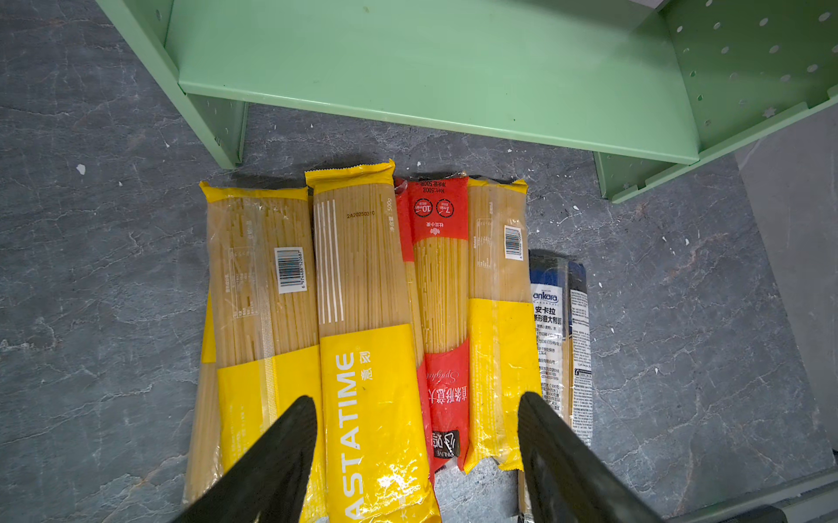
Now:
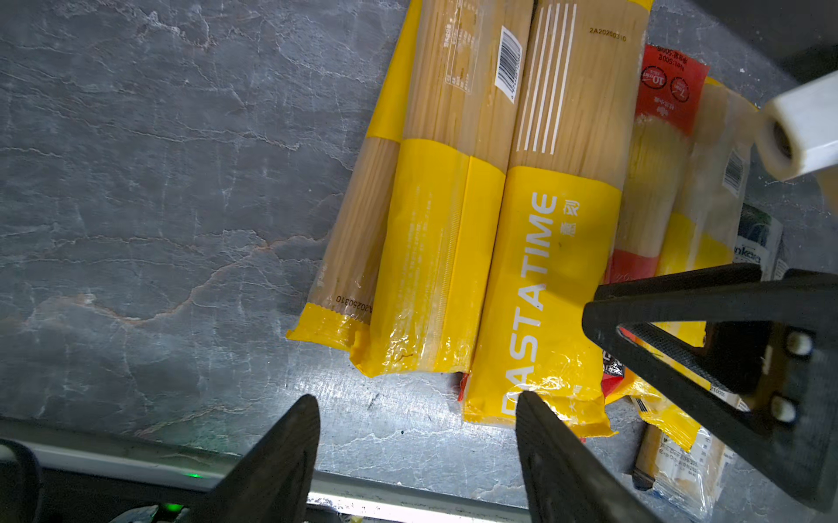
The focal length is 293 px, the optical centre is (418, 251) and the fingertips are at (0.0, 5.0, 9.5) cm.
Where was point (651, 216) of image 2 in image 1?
[451, 313]
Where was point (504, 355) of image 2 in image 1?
[341, 497]
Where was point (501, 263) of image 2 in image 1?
[325, 422]
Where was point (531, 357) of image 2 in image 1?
[360, 490]
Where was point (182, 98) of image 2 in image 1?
[42, 396]
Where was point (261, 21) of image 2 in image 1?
[97, 304]
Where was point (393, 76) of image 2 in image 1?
[210, 307]
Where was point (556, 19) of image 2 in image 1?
[323, 215]
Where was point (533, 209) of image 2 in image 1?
[338, 369]
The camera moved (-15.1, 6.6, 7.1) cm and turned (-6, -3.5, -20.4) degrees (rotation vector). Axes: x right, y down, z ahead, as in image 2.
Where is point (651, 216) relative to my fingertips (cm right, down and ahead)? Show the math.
Same point in image 1: (451, 313)
Lens distortion: small
With the camera's turn undone = (451, 313) rotated by (6, 3.5, 20.4) degrees = (450, 293)
Disparity in x = 450 - 651 = -201 px
Pixels from centre = 450 - 418 = 32 px
Depth = (focal length * move right - pixels from centre * move ahead) / disparity = (293 * (-15.1) - 32 * 7.1) / (-201) = (-4424.3 - 227.2) / (-201) = -4651.5 / (-201) = 23.1 cm
Right of the camera: about 18.4 cm
Down from the camera: about -2.6 cm
Offset = (right, down, depth) - fingertips = (18.4, -2.6, 23.1) - (0.0, 5.0, 9.5) = (18.4, -7.6, 13.6) cm
Would closing now pinch that exact spot? no
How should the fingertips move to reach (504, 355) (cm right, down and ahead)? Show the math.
Same point in image 1: (341, 497)
Lens distortion: small
With the camera's turn undone = (341, 497) rotated by (6, 3.5, 20.4) degrees = (296, 411)
Disparity in x = 296 - 504 = -208 px
Pixels from centre = 296 - 418 = -122 px
Depth = (focal length * move right - pixels from centre * move ahead) / disparity = (293 * (-15.1) - (-122) * 7.1) / (-208) = (-4424.3 - (-866.2)) / (-208) = -3558.1 / (-208) = 17.1 cm
Right of the camera: about 5.0 cm
Down from the camera: about 5.7 cm
Offset = (right, down, depth) - fingertips = (5.0, 5.7, 17.1) - (0.0, 5.0, 9.5) = (5.0, 0.7, 7.6) cm
Would closing now pinch that exact spot? no
